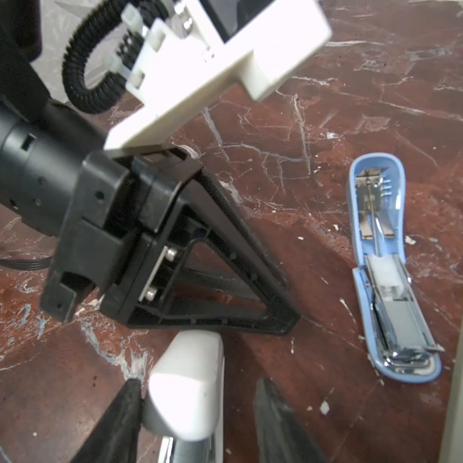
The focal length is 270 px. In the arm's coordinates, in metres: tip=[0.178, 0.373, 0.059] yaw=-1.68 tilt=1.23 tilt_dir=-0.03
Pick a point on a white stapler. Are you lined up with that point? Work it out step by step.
White stapler: at (189, 360)
Spot straight below the gripper: (191, 391)
Error right in the image ~ 0.000 m
Error up in the image ~ 0.009 m
Image right, in the arm's axes = (cos(yaw), sin(yaw)) = (cos(-1.68), sin(-1.68)) = (-0.109, -0.994)
Image up, in the arm's axes = (-sin(yaw), cos(yaw)) = (0.994, -0.109)
Move = error right * image right + error up * image up = 0.000 * (-0.109, -0.994) + 0.009 * (0.994, -0.109) = (0.009, -0.001) m
Goal = tip + move = (0.178, 0.373) + (0.009, -0.001) = (0.187, 0.372) m
Length of the move = sqrt(0.009**2 + (-0.001)**2) = 0.009 m
Lined up (within 0.02 m)? 0.009 < 0.02, so yes
